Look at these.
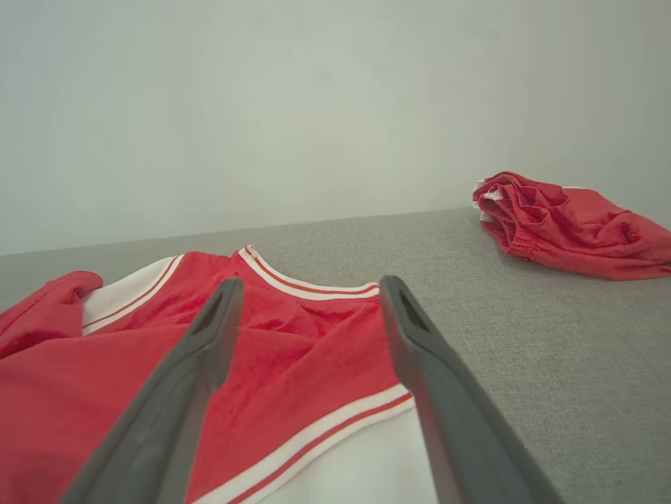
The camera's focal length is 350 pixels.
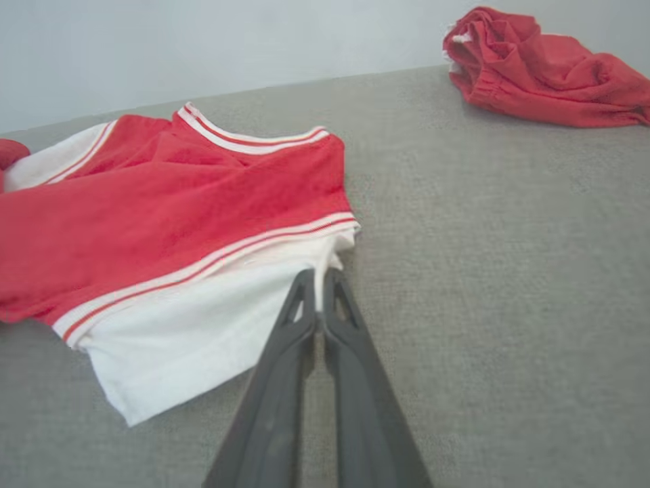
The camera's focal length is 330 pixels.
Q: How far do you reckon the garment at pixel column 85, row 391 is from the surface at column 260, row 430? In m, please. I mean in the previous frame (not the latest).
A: 0.107 m
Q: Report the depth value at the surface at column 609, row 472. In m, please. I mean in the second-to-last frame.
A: 0.164 m
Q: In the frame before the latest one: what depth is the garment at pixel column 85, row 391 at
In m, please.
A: 0.192 m
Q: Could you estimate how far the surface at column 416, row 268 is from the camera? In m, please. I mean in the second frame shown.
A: 0.176 m
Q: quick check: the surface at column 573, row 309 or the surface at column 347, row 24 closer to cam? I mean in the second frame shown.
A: the surface at column 573, row 309
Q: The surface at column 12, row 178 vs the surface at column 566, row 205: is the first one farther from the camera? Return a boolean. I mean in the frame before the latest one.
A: true
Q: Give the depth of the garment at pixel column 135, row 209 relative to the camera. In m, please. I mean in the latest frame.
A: 0.188 m
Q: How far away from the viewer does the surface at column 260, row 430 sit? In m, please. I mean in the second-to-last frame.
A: 0.193 m
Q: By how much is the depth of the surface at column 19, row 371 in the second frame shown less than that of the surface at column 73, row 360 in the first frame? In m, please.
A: 0.035 m
